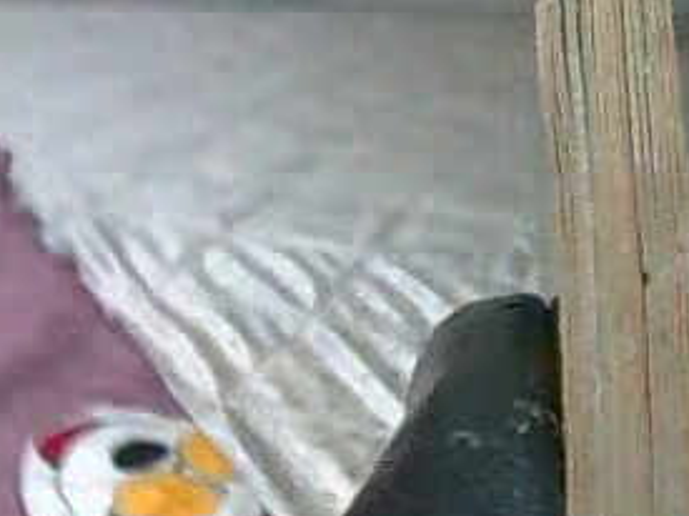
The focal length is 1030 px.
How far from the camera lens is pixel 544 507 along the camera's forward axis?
63 mm

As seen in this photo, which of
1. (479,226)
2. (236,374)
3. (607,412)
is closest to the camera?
(607,412)

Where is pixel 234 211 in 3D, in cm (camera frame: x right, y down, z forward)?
(-7.1, -3.0, 70.9)

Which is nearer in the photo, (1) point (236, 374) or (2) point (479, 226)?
(1) point (236, 374)

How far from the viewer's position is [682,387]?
0.064 m

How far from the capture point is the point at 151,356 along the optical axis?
519 millimetres

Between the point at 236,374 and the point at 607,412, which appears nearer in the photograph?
the point at 607,412

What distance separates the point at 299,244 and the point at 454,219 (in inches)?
4.76

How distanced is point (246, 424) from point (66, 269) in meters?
0.134

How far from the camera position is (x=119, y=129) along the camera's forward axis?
86.5 cm

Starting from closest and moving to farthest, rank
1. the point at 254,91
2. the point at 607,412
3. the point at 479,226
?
the point at 607,412 < the point at 479,226 < the point at 254,91

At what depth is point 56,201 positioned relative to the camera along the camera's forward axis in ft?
2.319

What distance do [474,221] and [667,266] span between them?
26.03 inches

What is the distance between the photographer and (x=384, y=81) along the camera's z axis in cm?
110.7

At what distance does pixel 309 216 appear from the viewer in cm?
70.8

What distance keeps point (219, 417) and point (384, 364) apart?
0.303 feet

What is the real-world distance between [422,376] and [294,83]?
0.990 metres

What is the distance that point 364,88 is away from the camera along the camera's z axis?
1061mm

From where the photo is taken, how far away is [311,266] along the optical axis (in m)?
0.632

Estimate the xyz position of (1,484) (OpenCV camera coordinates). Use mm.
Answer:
(-120, 81, 386)

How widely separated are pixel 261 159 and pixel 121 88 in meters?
0.218

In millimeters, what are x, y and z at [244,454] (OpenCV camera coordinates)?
(-42, 84, 448)
